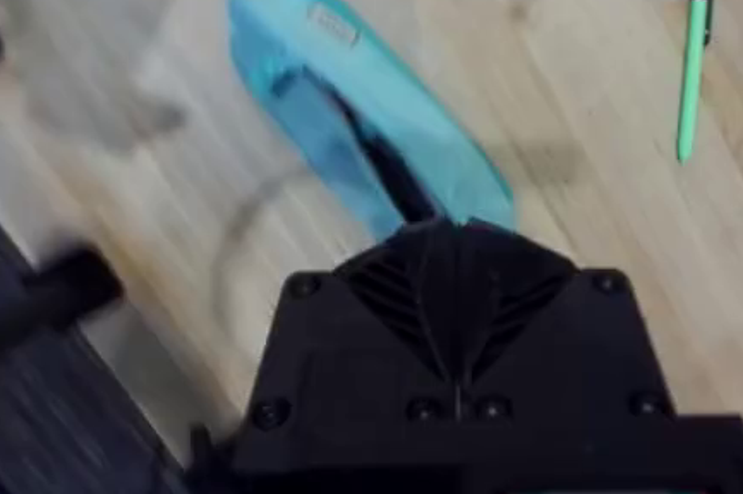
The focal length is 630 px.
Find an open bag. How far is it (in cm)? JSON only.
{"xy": [362, 110], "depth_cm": 33.8}
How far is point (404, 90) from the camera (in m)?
0.374
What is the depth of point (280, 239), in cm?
42.6
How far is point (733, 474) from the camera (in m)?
0.106
